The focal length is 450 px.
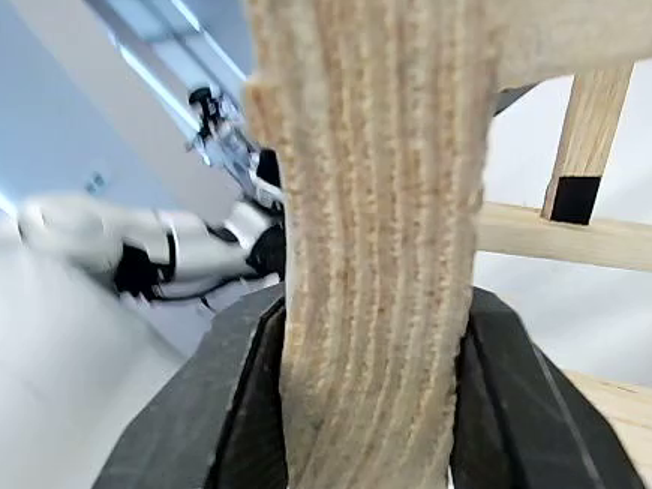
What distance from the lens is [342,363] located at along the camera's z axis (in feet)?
0.23

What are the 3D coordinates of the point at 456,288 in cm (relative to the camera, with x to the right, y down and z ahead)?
(1.9, 0.6, 6.4)

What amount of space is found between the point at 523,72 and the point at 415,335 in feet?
0.13

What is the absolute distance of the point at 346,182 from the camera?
63 mm

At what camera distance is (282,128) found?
0.208ft

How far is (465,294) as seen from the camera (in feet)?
0.21

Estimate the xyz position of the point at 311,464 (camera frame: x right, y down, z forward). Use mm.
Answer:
(-2, 37, 76)

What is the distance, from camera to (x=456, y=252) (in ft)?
0.21

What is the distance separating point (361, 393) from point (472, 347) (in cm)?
1.9

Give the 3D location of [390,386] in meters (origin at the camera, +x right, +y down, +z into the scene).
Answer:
(0.010, 0.022, 0.069)

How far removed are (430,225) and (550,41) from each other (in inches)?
1.12

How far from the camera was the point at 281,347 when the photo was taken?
75 millimetres

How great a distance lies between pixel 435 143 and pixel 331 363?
0.118 ft

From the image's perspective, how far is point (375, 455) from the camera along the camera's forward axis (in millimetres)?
74

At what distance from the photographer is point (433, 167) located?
0.06m

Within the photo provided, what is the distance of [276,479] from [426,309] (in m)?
0.03

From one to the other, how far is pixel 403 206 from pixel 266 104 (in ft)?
0.08

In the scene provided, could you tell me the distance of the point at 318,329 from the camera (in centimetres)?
6.9
